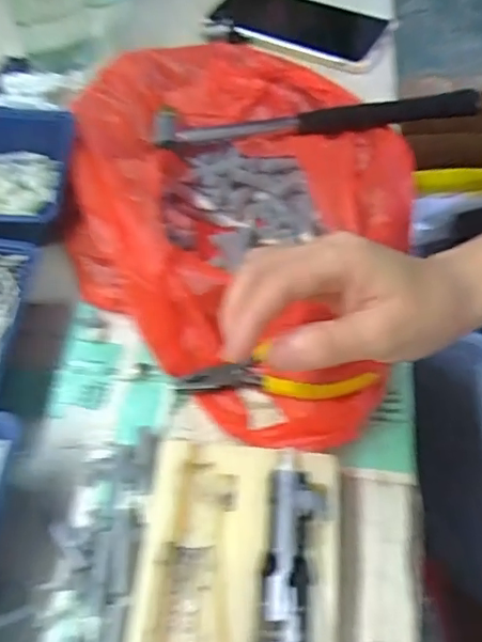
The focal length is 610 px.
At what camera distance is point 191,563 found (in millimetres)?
300

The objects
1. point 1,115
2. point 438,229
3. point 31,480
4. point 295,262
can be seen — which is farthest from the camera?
point 438,229

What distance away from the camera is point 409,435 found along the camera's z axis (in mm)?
346

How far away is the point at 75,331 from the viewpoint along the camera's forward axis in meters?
0.383

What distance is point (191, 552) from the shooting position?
0.302 m

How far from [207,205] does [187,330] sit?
9.7 centimetres

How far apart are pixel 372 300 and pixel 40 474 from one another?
19.9 centimetres

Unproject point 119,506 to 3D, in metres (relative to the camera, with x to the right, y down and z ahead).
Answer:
(-0.061, 0.092, 0.316)

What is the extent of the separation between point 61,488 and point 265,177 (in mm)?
246

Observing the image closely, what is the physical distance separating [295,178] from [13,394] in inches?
9.13

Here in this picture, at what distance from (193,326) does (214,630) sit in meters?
0.155

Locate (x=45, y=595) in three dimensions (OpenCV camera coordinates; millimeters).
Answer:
(-95, 131, 306)

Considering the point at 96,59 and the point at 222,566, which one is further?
the point at 96,59

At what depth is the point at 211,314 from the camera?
36.4cm

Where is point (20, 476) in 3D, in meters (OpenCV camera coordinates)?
(-0.119, 0.083, 0.334)

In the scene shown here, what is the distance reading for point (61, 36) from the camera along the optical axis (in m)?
0.558

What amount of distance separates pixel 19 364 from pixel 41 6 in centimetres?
31.3

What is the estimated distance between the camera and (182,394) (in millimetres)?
359

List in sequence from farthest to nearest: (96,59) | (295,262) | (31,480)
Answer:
(96,59), (31,480), (295,262)

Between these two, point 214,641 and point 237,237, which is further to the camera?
point 237,237

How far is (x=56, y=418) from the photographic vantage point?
35.2 centimetres

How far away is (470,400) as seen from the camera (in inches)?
18.00

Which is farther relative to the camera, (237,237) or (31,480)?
(237,237)
